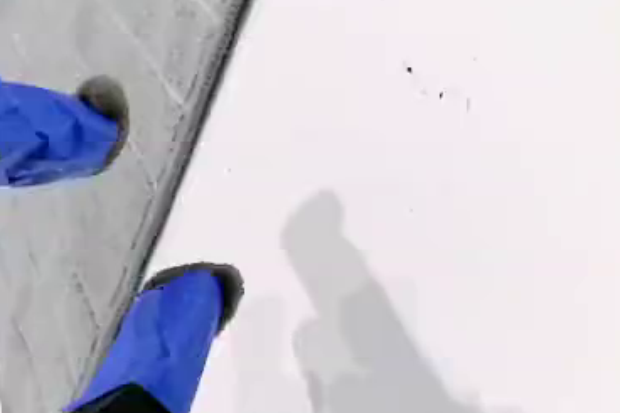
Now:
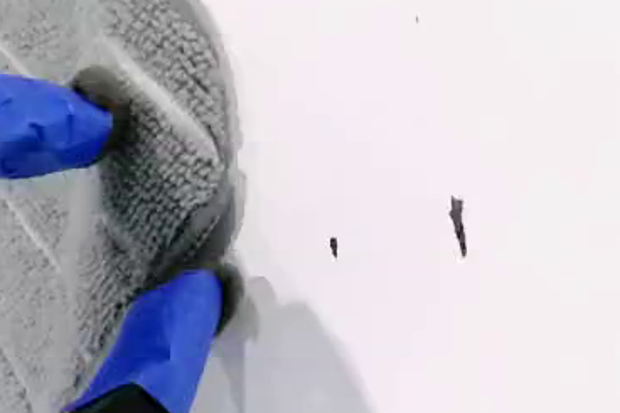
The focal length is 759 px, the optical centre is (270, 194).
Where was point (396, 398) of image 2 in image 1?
out of view
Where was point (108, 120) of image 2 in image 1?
moved
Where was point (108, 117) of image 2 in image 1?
moved
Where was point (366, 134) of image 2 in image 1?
out of view
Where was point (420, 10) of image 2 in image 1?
out of view
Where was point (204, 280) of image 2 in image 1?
on the gripper
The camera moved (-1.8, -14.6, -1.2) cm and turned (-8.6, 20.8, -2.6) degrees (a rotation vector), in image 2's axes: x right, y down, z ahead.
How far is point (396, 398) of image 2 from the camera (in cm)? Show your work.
Match in image 1: out of view, so can't triangulate
Depth by eye ≈ 14.1 cm
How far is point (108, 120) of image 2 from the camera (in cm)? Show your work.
Match in image 1: it moved, so can't triangulate
Depth by eye ≈ 14.6 cm
